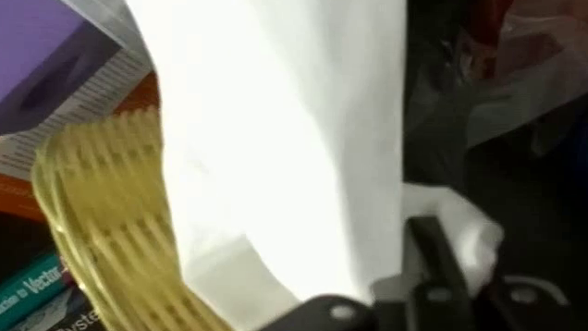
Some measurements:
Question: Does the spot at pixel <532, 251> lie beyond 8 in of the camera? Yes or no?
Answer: Yes

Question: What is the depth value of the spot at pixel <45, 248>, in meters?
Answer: Depth: 0.457 m.

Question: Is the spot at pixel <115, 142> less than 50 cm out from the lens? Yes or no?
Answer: Yes

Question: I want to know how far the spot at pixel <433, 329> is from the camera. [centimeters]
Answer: Looks like 11.0 cm.

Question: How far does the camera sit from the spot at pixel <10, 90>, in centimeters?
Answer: Somewhere near 26.6 cm.

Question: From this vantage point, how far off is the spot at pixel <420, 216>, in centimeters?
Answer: The spot at pixel <420, 216> sits about 16.6 cm away.

